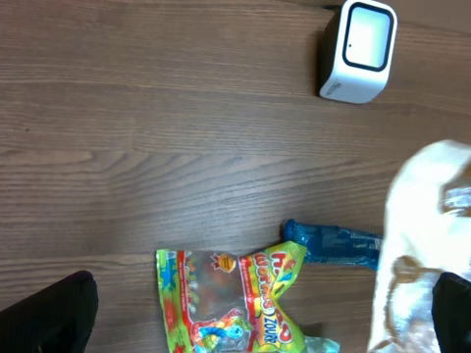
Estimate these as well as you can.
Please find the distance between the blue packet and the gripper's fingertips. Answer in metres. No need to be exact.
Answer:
0.35 m.
